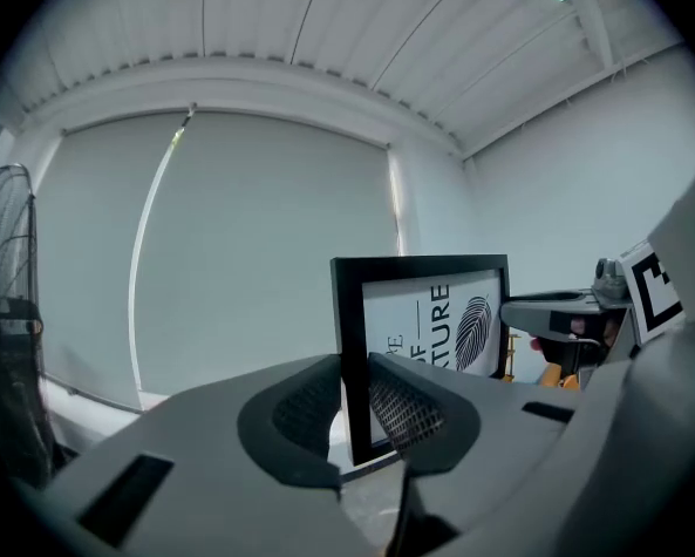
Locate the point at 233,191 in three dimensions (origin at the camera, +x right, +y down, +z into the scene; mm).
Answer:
(-810, -600, 1071)

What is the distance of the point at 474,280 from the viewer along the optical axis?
0.13m

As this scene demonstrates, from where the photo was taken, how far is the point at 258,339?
1.07 m

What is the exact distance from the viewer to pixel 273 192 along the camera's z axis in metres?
1.19

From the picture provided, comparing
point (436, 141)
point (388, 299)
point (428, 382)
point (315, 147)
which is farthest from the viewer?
point (436, 141)

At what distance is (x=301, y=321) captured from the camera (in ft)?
3.92

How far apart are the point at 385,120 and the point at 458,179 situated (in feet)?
4.11

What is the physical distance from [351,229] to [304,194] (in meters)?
0.47

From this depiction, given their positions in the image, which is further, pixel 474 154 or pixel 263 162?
pixel 474 154

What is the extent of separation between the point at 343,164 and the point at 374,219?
1.942 feet

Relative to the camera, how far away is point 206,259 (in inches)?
38.64

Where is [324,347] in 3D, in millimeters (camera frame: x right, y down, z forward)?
(-169, 494, 1235)

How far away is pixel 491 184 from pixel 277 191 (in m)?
2.65

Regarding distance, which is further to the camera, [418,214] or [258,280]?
[418,214]

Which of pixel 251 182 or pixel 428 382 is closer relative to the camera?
pixel 428 382

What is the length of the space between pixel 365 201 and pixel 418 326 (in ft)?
5.18

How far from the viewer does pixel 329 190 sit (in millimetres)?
1380

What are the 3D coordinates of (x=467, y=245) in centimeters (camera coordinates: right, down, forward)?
(140.2, -37.5, 182.6)

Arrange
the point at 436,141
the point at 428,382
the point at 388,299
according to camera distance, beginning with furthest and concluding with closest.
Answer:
1. the point at 436,141
2. the point at 388,299
3. the point at 428,382

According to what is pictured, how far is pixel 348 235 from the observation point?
4.635ft

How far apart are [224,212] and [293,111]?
1117 mm

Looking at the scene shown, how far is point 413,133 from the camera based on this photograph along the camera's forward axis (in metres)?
1.65

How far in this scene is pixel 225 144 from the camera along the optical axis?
41.02 inches
